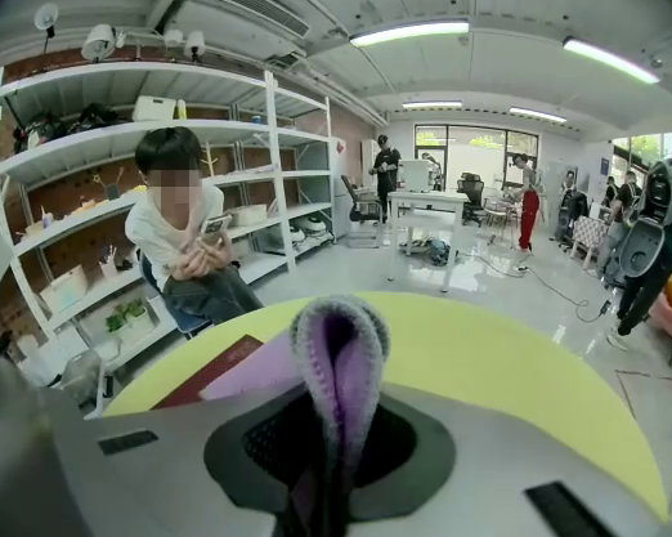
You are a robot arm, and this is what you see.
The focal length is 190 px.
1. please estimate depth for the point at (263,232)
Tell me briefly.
I'd say 2.46 m.
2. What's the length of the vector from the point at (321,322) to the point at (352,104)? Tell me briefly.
Approximately 5.02 m.
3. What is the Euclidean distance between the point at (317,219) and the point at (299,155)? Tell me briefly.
That's roughly 1.04 m.
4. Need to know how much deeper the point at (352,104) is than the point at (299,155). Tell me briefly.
0.86 m, approximately.
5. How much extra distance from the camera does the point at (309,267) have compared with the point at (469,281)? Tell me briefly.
That's about 0.52 m.
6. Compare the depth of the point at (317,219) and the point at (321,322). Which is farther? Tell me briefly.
It's the point at (317,219).
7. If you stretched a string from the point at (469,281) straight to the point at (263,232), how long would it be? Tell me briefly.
It's about 2.53 m.
